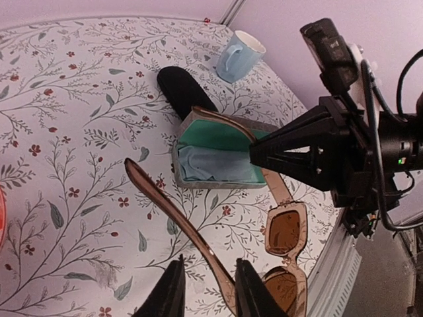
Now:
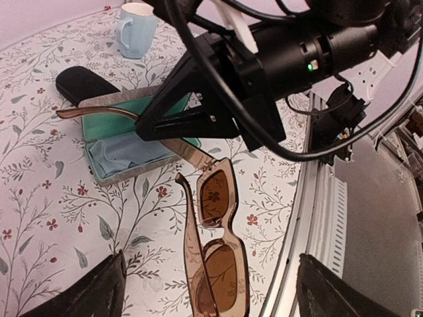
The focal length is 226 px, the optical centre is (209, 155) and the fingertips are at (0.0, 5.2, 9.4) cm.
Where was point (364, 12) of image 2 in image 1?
out of view
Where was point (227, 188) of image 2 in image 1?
[298, 228]
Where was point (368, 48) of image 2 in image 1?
out of view
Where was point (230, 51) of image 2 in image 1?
[353, 125]
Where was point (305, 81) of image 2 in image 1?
[391, 169]
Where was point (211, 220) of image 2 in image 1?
[280, 249]
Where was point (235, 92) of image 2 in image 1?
[353, 163]
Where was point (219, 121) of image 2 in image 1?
[321, 174]
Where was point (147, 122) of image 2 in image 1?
[266, 151]
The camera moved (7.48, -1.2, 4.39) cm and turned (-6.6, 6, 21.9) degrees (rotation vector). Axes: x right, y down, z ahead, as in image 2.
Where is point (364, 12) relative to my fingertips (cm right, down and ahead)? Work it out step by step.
In image 1: out of view, so can't triangulate
Depth by eye ≈ 8.8 cm
Right of the camera ≈ 8.7 cm
Down from the camera ≈ -8.0 cm
Offset = (right, down, depth) - fingertips = (8.7, -8.0, 8.8) - (0.0, 5.2, 9.4) = (8.7, -13.2, -0.6) cm
Between the fingers? no
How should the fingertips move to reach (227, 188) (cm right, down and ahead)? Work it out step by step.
In image 1: (298, 228)
Lens distortion: too large to triangulate
Depth by eye ≈ 18.6 cm
Right of the camera = (x - centre x) × depth / focal length = (227 - 209) × 18.6 / 226 = 1.5 cm
Down from the camera = (y - centre y) × depth / focal length = (188 - 155) × 18.6 / 226 = 2.7 cm
Offset = (right, down, depth) - fingertips = (1.5, 2.7, 18.6) - (0.0, 5.2, 9.4) = (1.5, -2.5, 9.2) cm
Between the fingers? no
